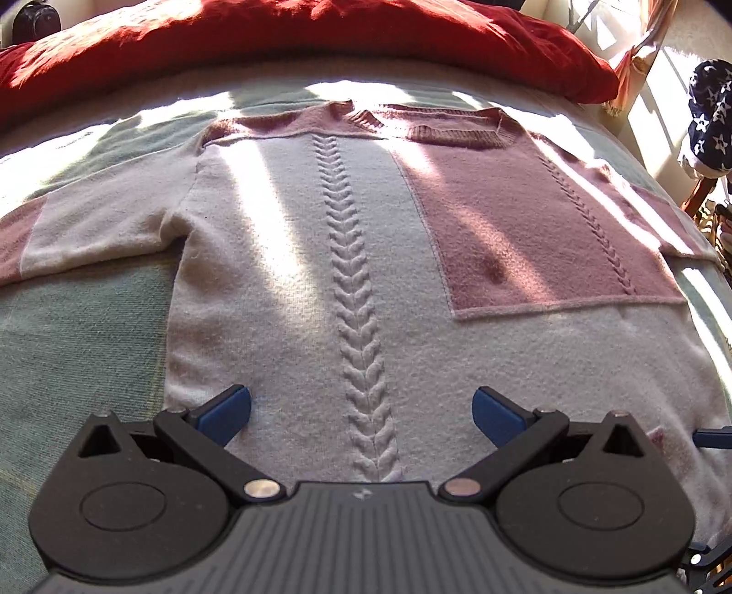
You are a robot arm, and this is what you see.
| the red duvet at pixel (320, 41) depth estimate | 44.0 cm. |
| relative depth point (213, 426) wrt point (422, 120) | -22.9 cm. |
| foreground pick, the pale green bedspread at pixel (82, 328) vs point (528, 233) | The pale green bedspread at pixel (82, 328). |
